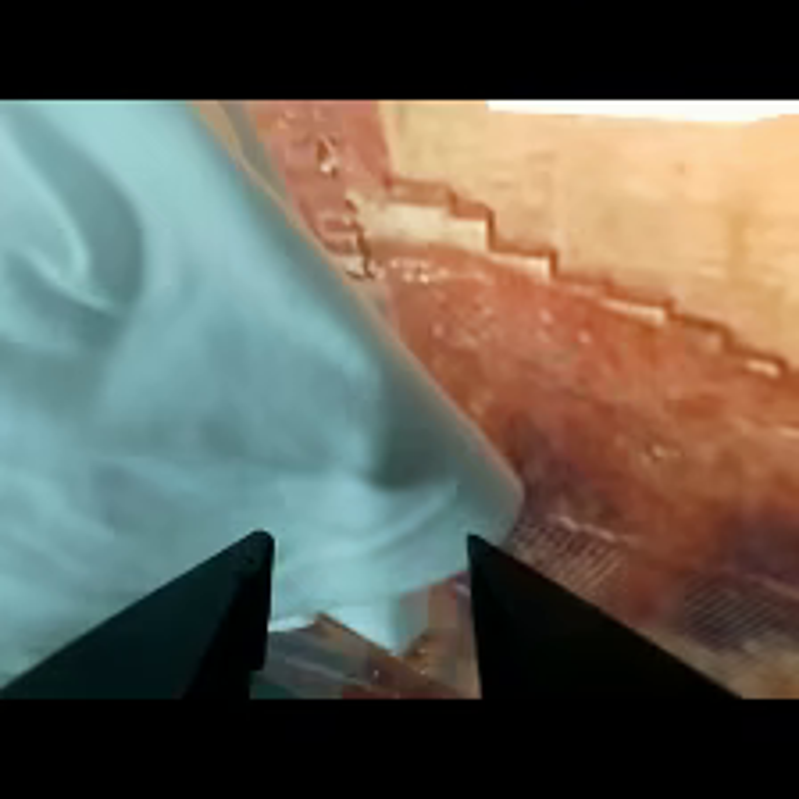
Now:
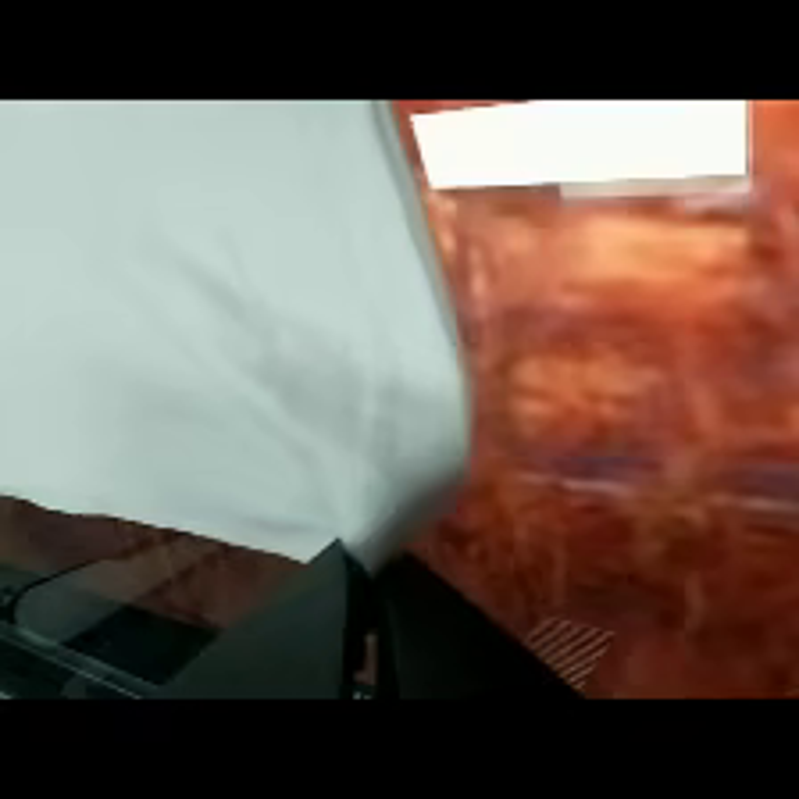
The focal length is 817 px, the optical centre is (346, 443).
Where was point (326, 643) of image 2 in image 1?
on the gripper
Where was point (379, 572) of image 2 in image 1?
on the gripper
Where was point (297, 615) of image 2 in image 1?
on the gripper
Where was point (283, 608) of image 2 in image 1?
on the gripper
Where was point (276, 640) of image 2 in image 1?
on the gripper
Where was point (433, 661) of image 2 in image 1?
on the gripper
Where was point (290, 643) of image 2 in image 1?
on the gripper
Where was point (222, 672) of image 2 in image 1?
on the gripper
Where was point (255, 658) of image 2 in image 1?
on the gripper
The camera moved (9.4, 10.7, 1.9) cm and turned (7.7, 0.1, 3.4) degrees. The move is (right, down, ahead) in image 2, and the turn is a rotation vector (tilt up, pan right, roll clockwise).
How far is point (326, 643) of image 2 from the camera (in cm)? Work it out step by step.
In image 1: it moves with the camera, so can't triangulate
Estimated depth ~ 11.7 cm
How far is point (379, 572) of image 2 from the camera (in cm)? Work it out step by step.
In image 1: it moves with the camera, so can't triangulate
Estimated depth ~ 14.7 cm
